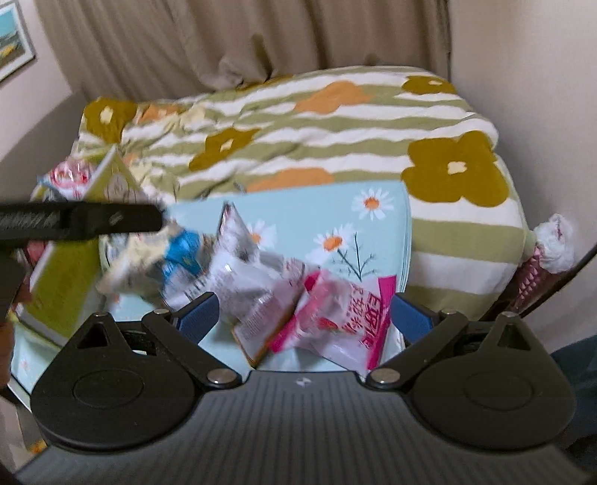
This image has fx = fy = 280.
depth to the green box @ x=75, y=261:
26.0 cm
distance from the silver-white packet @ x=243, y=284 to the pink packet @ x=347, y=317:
8.3 cm
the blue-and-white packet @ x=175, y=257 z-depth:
24.3 cm
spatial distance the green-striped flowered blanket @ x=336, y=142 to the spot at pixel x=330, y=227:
48.9 cm
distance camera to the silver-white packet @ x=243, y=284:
19.2 cm
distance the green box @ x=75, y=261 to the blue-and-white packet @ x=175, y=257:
16.5 cm
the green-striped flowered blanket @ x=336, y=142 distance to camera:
73.4 cm
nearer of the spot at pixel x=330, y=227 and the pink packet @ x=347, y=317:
The pink packet @ x=347, y=317
